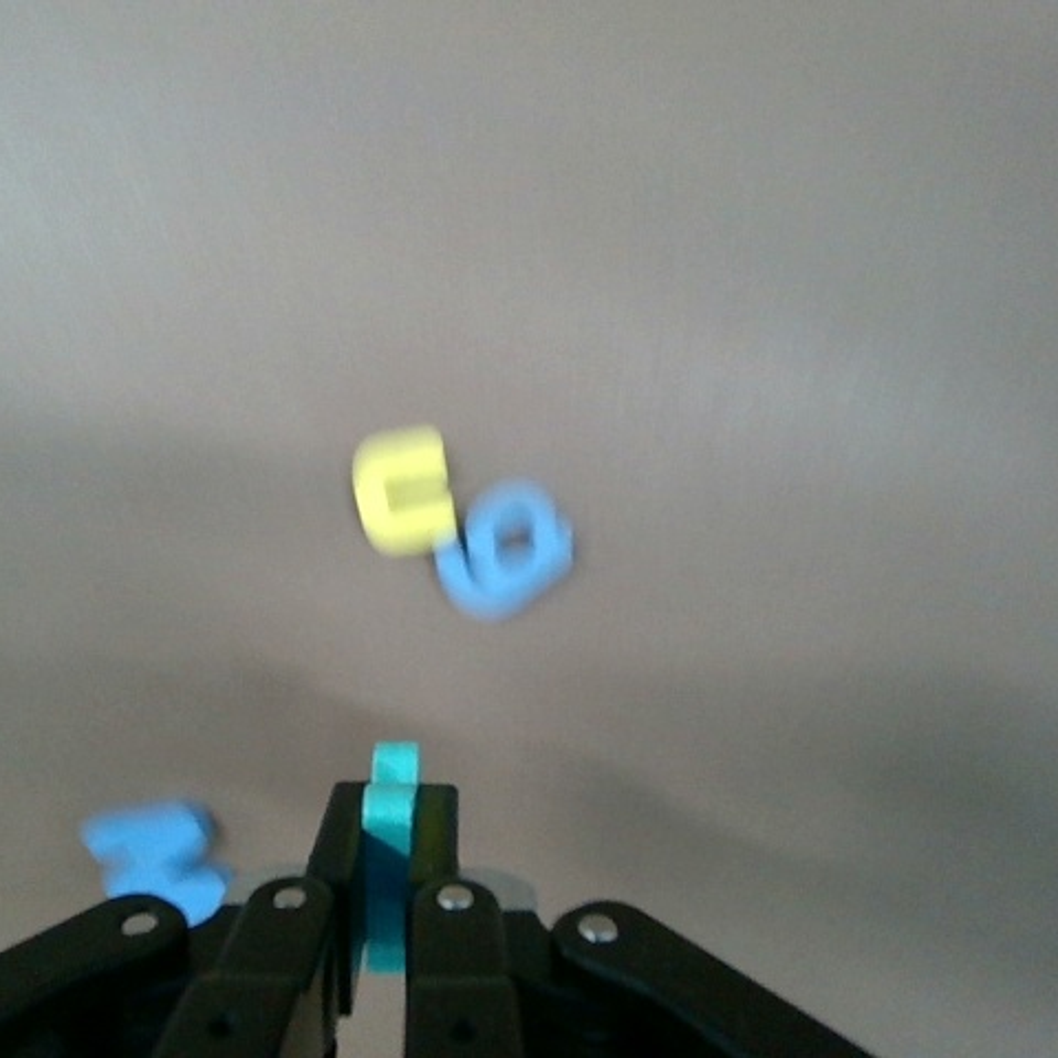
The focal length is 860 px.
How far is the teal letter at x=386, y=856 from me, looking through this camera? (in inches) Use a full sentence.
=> The teal letter at x=386, y=856 lies at roughly 5.5 in from the camera.
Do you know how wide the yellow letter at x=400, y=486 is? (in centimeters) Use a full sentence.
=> In reality, the yellow letter at x=400, y=486 is 2.5 cm wide.
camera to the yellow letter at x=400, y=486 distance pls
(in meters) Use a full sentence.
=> In camera coordinates, the yellow letter at x=400, y=486 has a depth of 0.216 m.
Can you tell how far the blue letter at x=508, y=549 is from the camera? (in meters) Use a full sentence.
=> The distance from the camera to the blue letter at x=508, y=549 is 0.219 m.
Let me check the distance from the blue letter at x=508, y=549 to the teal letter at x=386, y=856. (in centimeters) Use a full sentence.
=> The segment joining the blue letter at x=508, y=549 and the teal letter at x=386, y=856 has a length of 9.7 cm.
